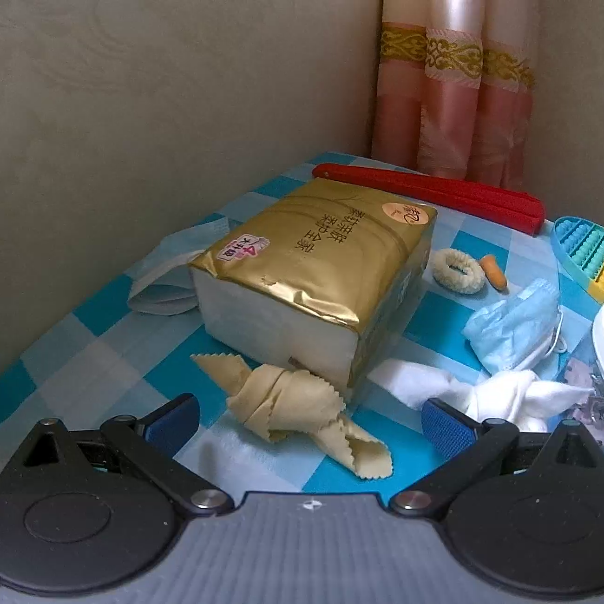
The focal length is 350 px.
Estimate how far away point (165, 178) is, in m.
0.27
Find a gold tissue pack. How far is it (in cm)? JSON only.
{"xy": [324, 274], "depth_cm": 15.8}
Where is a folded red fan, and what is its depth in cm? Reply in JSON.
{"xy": [436, 194], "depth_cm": 35.3}
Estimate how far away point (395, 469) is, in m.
0.15
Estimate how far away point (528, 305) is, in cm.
19.1
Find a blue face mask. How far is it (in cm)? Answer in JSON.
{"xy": [516, 325], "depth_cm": 18.4}
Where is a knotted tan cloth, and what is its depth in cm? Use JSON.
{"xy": [298, 409], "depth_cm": 15.2}
